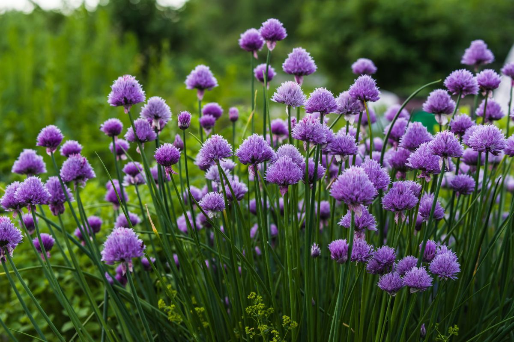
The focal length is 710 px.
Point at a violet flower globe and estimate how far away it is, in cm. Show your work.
Position in the image: (126, 92)
Edges: (107, 101), (140, 85)
Size in the image = √((140 - 107)² + (101 - 85)²) = 37 px
True size ≈ 3.1 cm
Distance = focal length · true size / size in the image = 710 · 3.1 / 37 = 59.5 cm
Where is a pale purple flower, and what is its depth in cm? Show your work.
Position in the image: (122, 247)
Edges: (105, 263), (136, 234)
Size in the image = √((136 - 105)² + (263 - 234)²) = 42 px
True size ≈ 3.3 cm
Distance = focal length · true size / size in the image = 710 · 3.3 / 42 = 55.8 cm
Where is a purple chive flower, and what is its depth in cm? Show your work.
Position in the image: (354, 188)
Edges: (342, 172), (365, 204)
Size in the image = √((365 - 342)² + (204 - 172)²) = 39 px
True size ≈ 2.8 cm
Distance = focal length · true size / size in the image = 710 · 2.8 / 39 = 51.0 cm
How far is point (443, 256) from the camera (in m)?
0.57
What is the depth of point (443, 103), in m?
0.69
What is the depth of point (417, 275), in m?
0.55
